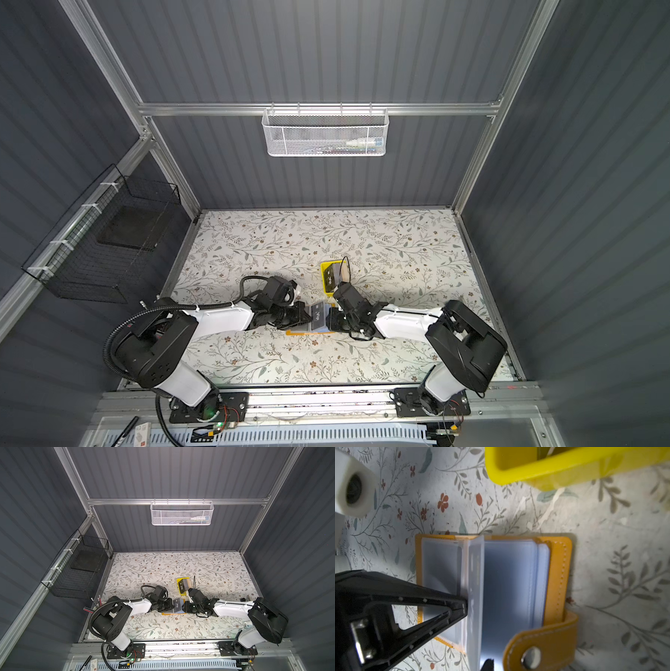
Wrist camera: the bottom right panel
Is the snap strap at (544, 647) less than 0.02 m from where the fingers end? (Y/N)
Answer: N
